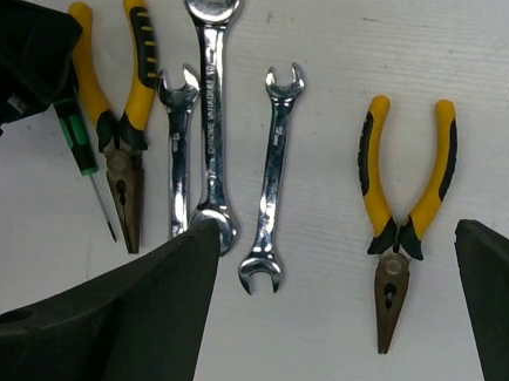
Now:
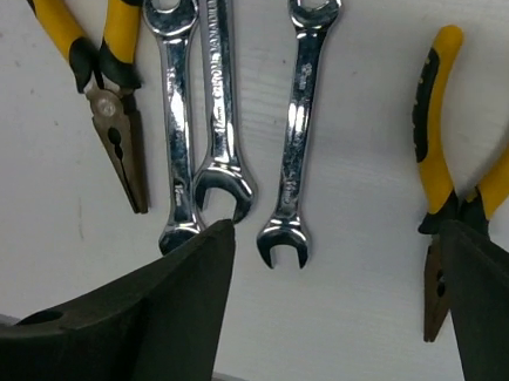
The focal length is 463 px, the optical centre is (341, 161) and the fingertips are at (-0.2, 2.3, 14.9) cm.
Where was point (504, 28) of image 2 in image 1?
[419, 97]
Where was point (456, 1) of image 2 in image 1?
[384, 80]
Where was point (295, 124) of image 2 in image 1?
[270, 172]
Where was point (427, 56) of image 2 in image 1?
[365, 117]
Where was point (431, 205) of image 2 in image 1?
[375, 230]
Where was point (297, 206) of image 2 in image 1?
[271, 240]
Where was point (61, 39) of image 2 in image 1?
[93, 111]
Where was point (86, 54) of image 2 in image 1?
[109, 123]
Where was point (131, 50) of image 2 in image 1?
[144, 121]
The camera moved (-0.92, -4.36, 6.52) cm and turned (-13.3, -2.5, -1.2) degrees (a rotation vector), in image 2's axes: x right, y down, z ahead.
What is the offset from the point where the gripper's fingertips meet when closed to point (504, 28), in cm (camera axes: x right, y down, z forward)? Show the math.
Match in image 1: (419, 97)
Lens distortion: small
With the camera's turn undone = (419, 97) rotated by (13.3, 2.5, 1.2) degrees = (448, -17)
Disparity in x = 448 - 504 = -56 px
Pixels from centre = 448 - 341 = 107 px
Depth = (focal length * move right - pixels from centre * move ahead) / disparity = (463 * (-0.92) - 107 * 6.52) / (-56) = (-425.96 - 697.64) / (-56) = -1123.6 / (-56) = 20.1 cm
Right of the camera = (x - centre x) * depth / focal length = (504 - 341) * 20.1 / 463 = 7.1 cm
Down from the camera = (y - centre y) * depth / focal length = (28 - 161) * 20.1 / 463 = -5.8 cm
From the fingertips = (right, down, depth) - fingertips = (7.1, -5.8, 20.1) - (-0.2, 2.3, 14.9) = (7.3, -8.1, 5.2) cm
Between the fingers? no
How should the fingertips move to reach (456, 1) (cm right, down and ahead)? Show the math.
Match in image 1: (384, 80)
Lens distortion: small
With the camera's turn undone = (384, 80) rotated by (13.3, 2.5, 1.2) degrees = (411, -37)
Disparity in x = 411 - 456 = -45 px
Pixels from centre = 411 - 341 = 70 px
Depth = (focal length * move right - pixels from centre * move ahead) / disparity = (463 * (-0.92) - 70 * 6.52) / (-45) = (-425.96 - 456.4) / (-45) = -882.36 / (-45) = 19.6 cm
Right of the camera = (x - centre x) * depth / focal length = (456 - 341) * 19.6 / 463 = 4.9 cm
Down from the camera = (y - centre y) * depth / focal length = (1 - 161) * 19.6 / 463 = -6.8 cm
From the fingertips = (right, down, depth) - fingertips = (4.9, -6.8, 19.6) - (-0.2, 2.3, 14.9) = (5.1, -9.1, 4.7) cm
Between the fingers? no
